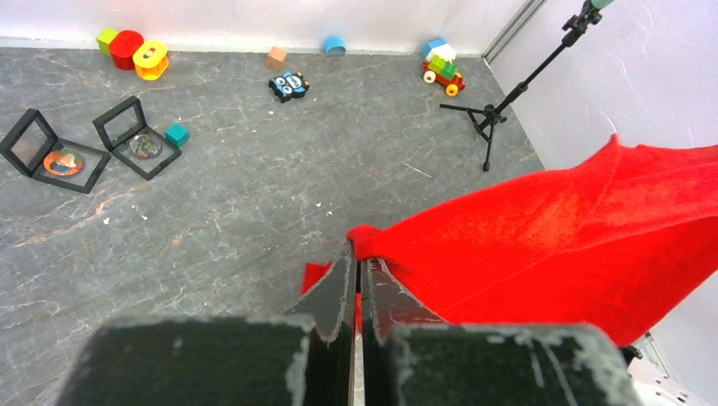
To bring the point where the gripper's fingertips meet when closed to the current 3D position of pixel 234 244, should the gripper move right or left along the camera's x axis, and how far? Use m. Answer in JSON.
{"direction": "left", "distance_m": 0.201}

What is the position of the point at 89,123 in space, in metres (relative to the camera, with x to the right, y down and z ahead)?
(-0.428, -0.126, 0.562)

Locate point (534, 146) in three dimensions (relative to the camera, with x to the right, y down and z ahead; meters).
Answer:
(0.449, -0.153, 0.965)

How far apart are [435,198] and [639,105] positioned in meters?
0.465

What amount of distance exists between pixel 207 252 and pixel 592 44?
2.948ft

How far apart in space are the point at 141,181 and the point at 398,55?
24.82 inches

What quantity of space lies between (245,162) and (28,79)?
1.121 ft

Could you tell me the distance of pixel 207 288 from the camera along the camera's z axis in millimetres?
526

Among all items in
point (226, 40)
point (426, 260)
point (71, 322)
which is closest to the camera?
point (426, 260)

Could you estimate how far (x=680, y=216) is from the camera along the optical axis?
16.3 centimetres

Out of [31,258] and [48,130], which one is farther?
[48,130]

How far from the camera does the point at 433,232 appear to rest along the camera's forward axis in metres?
0.145

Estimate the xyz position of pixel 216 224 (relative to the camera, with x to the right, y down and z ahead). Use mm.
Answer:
(-231, 31, 568)

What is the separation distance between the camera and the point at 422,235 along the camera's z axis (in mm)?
143

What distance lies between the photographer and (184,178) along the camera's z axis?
57.9 centimetres

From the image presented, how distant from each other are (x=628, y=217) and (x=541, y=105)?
88.6 cm

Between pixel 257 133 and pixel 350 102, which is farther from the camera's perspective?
pixel 350 102

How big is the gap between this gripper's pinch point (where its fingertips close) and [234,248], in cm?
46.2

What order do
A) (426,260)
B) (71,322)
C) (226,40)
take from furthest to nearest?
1. (226,40)
2. (71,322)
3. (426,260)

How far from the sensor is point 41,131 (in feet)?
1.751

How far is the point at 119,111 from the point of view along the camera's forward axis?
0.515m

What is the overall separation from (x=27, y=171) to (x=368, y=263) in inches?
23.41

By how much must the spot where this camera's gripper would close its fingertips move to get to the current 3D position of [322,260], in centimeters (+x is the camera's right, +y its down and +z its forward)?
(-6.9, 7.3, 45.6)

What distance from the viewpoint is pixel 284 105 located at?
707 millimetres

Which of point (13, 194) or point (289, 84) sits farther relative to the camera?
point (289, 84)

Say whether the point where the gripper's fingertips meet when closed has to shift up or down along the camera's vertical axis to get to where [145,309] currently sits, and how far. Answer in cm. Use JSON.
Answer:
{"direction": "down", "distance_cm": 12.3}

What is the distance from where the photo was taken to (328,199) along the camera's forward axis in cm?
65.6
